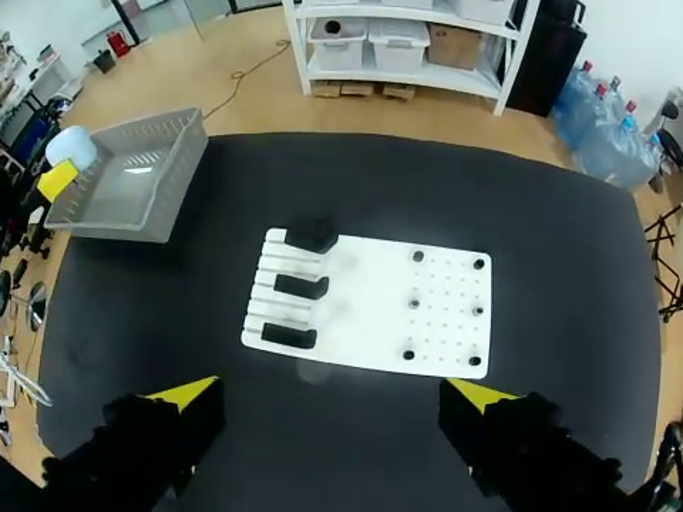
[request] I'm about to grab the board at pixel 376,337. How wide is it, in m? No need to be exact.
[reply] approx. 0.16 m
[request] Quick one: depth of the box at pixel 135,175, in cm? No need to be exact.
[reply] approx. 47 cm
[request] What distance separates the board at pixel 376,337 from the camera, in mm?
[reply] approx. 337 mm
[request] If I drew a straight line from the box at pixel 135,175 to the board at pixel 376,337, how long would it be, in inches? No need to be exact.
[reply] approx. 21 in
